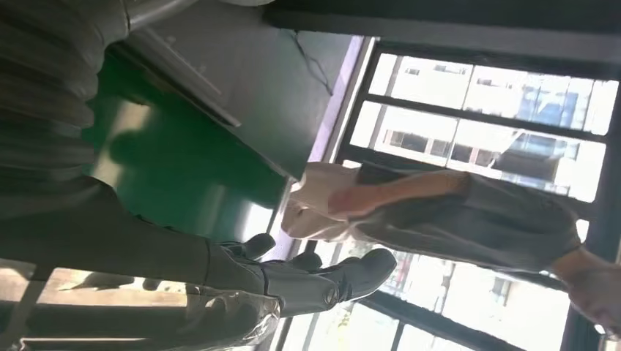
Pixel 321,14 has a depth from the camera of 15 in.
The distance from the camera to pixel 573,28 is 11 in.
The estimated depth of pixel 474,31 from the camera is 12 in.
In this image, the depth of pixel 485,31 is roughly 12 in.
The depth at pixel 432,18 is 13 in.
